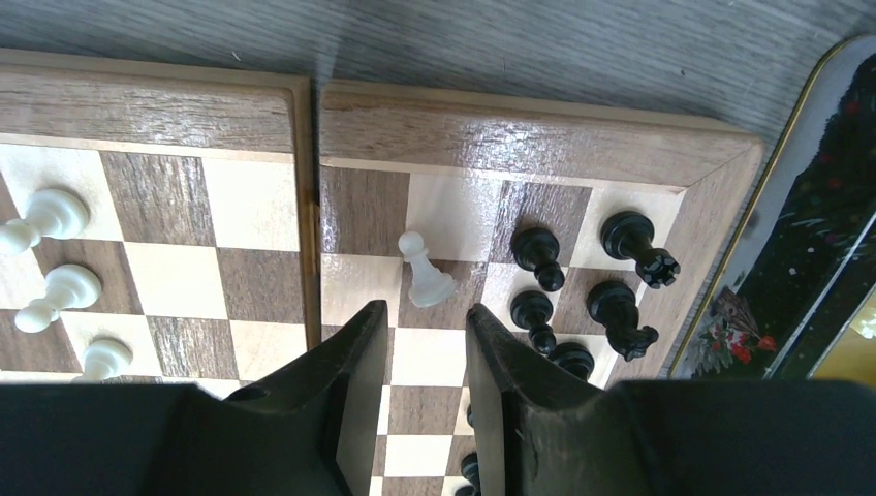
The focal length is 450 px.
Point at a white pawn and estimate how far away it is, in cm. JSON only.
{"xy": [433, 284], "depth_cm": 15.3}
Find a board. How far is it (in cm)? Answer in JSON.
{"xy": [458, 165], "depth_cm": 13.9}
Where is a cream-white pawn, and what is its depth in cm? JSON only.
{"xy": [56, 212], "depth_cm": 13.3}
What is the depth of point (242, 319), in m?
0.163
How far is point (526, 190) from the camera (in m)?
0.145
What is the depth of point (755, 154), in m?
0.144
